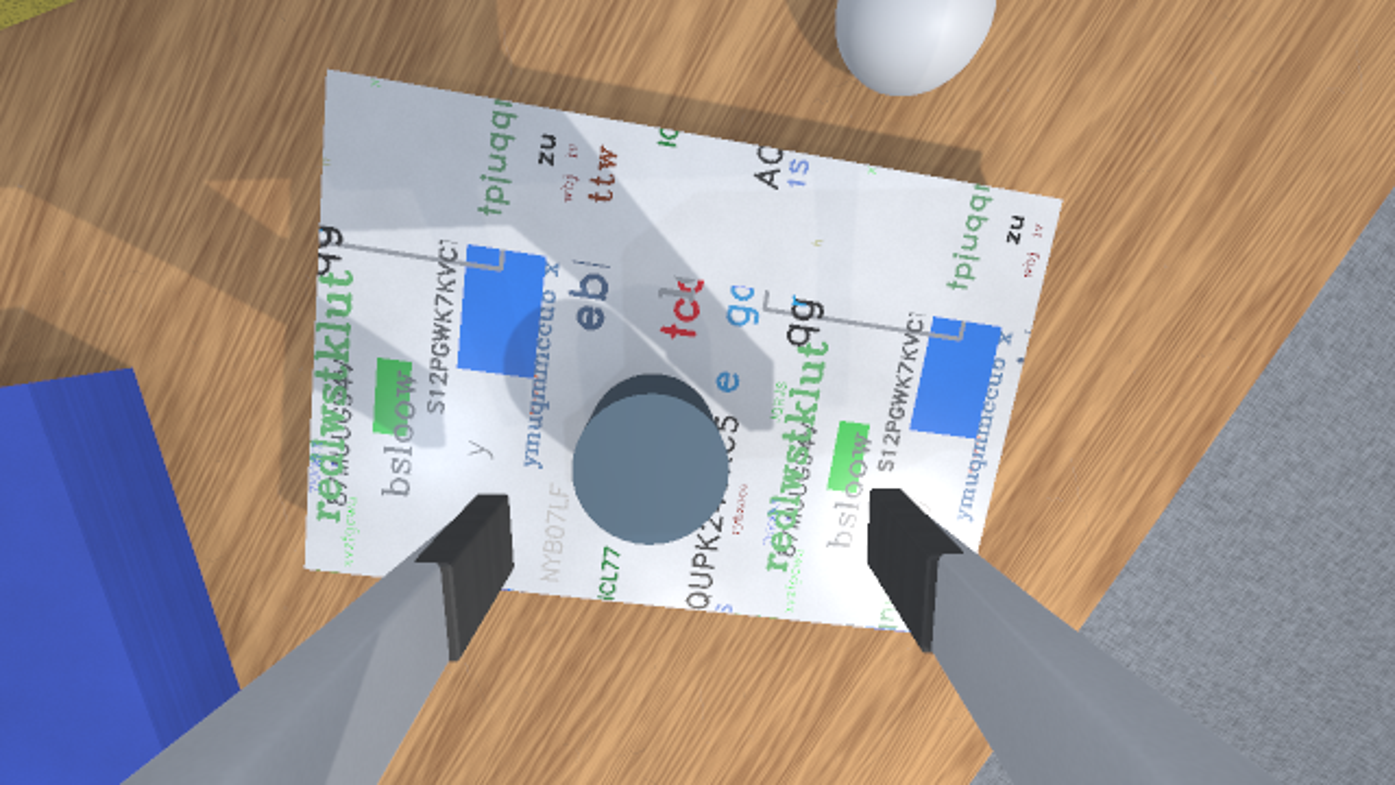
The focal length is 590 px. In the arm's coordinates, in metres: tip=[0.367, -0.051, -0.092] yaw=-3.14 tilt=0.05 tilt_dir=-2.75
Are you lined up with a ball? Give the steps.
Ball: pixel (910, 40)
Where the gripper would land: (689, 520)
Error right in the picture ≈ 0.060 m
Error up in the picture ≈ 0.121 m
Picture right, in the arm's axes = (cos(yaw), sin(yaw)) = (cos(-3.14), sin(-3.14)) = (-1.000, -0.002)
Picture up, in the arm's axes = (-sin(yaw), cos(yaw)) = (0.002, -1.000)
Move = error right × picture right + error up × picture up = 0.060 × (-1.000, -0.002) + 0.121 × (0.002, -1.000) = (-0.060, -0.121) m
Target = tip + move = (0.367, -0.051) + (-0.060, -0.121) = (0.307, -0.172) m
Length of the move = √((-0.060)² + (-0.121)²) = 0.135 m
Lined up (within 0.02 m)? 0.135 ≥ 0.02, so no
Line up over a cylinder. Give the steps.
Cylinder: pixel (650, 461)
Where the gripper would land: (689, 520)
Error right in the picture ≈ -0.009 m
Error up in the picture ≈ 0.016 m
Picture right, in the arm's axes = (cos(yaw), sin(yaw)) = (cos(-3.14), sin(-3.14)) = (-1.000, -0.002)
Picture up, in the arm's axes = (-sin(yaw), cos(yaw)) = (0.002, -1.000)
Move = error right × picture right + error up × picture up = -0.009 × (-1.000, -0.002) + 0.016 × (0.002, -1.000) = (0.009, -0.016) m
Target = tip + move = (0.367, -0.051) + (0.009, -0.016) = (0.376, -0.067) m
Length of the move = √(0.009² + (-0.016)²) = 0.018 m
Lined up before moving (within 0.02 m)? 0.018 < 0.02, so yes
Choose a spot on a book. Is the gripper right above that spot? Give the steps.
Book: pixel (661, 273)
Where the gripper would land: (689, 520)
Error right in the picture ≈ -0.005 m
Error up in the picture ≈ 0.061 m
Picture right, in the arm's axes = (cos(yaw), sin(yaw)) = (cos(-3.14), sin(-3.14)) = (-1.000, -0.002)
Picture up, in the arm's axes = (-sin(yaw), cos(yaw)) = (0.002, -1.000)
Move = error right × picture right + error up × picture up = -0.005 × (-1.000, -0.002) + 0.061 × (0.002, -1.000) = (0.005, -0.061) m
Target = tip + move = (0.367, -0.051) + (0.005, -0.061) = (0.372, -0.112) m
Length of the move = √(0.005² + (-0.061)²) = 0.061 m
Lined up (within 0.02 m)? 0.061 ≥ 0.02, so no
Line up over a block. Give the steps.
Block: pixel (96, 589)
Where the gripper would land: (689, 520)
Error right in the picture ≈ -0.169 m
Error up in the picture ≈ -0.027 m
Picture right, in the arm's axes = (cos(yaw), sin(yaw)) = (cos(-3.14), sin(-3.14)) = (-1.000, -0.002)
Picture up, in the arm's axes = (-sin(yaw), cos(yaw)) = (0.002, -1.000)
Move = error right × picture right + error up × picture up = -0.169 × (-1.000, -0.002) + (-0.027) × (0.002, -1.000) = (0.169, 0.027) m
Target = tip + move = (0.367, -0.051) + (0.169, 0.027) = (0.536, -0.024) m
Length of the move = √(0.169² + 0.027²) = 0.171 m
Lined up before moving (within 0.02 m)? 0.171 ≥ 0.02, so no
